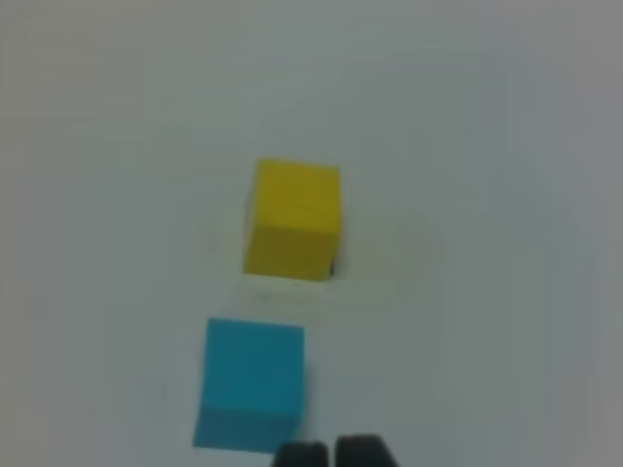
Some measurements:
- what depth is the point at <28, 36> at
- Roughly 50.4 centimetres
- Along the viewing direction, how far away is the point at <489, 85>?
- Roughly 55.8 centimetres
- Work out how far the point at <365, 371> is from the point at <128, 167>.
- Roughly 15.9 centimetres
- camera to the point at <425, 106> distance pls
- Roughly 53.5 centimetres
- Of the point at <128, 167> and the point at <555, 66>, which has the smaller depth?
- The point at <128, 167>
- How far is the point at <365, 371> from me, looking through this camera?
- Roughly 41.4 centimetres
